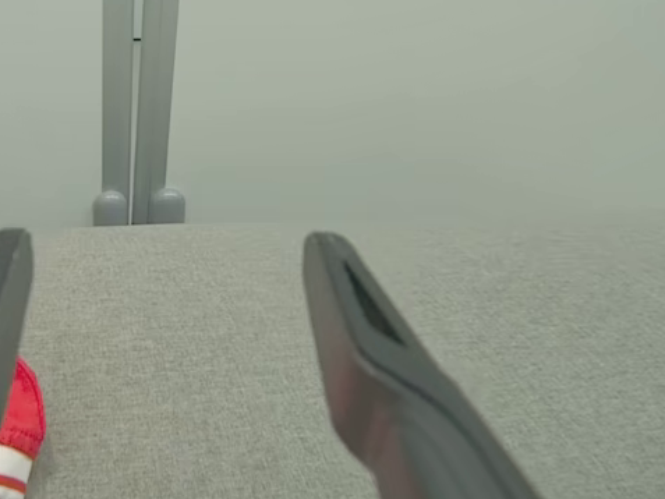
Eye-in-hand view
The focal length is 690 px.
Q: Which is the closer of the two, the surface at 69,477 or the surface at 269,344?
Options: the surface at 69,477 | the surface at 269,344
A: the surface at 69,477
Q: Which is the closer of the two, the surface at 163,290 or the surface at 534,243?
Options: the surface at 534,243 | the surface at 163,290
A: the surface at 163,290
Q: Which is the closer of the two, the surface at 240,460 or the surface at 103,63?
Options: the surface at 103,63 | the surface at 240,460
A: the surface at 240,460
Q: How far is the surface at 103,63 located from the surface at 69,477?
Options: 113 centimeters | 53 centimeters
A: 53 centimeters
